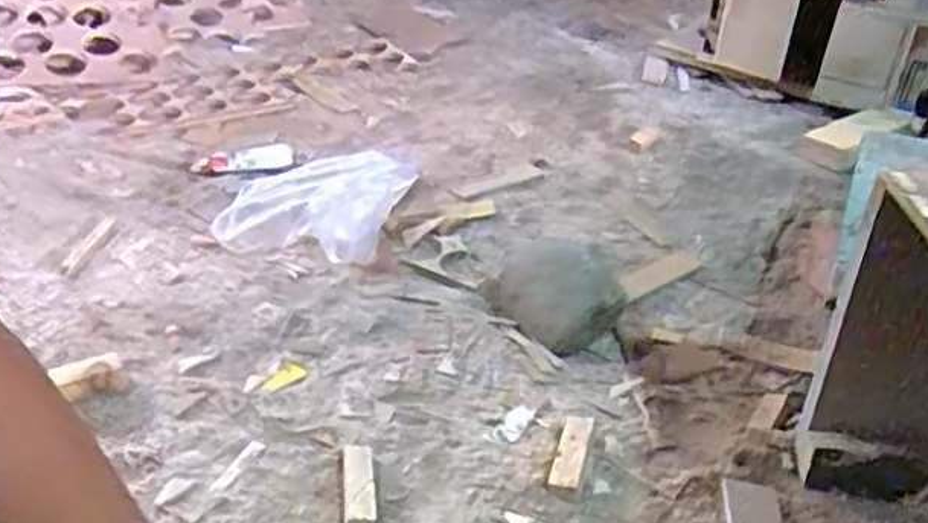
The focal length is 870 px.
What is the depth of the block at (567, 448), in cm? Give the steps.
Edge pixels: (580, 416), (561, 489)
Real span: about 5.8 cm
Apparent span = sqrt((580 - 561)^2 + (489 - 416)^2) = 75 px
Distance from the camera = focal length * real span / apparent span = 870 * 5.8 / 75 = 67.3 cm
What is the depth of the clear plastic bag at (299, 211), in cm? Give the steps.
Edge pixels: (210, 229), (417, 173)
Real span: about 22.1 cm
Apparent span = sqrt((417 - 210)^2 + (229 - 173)^2) = 214 px
Distance from the camera = focal length * real span / apparent span = 870 * 22.1 / 214 = 89.8 cm
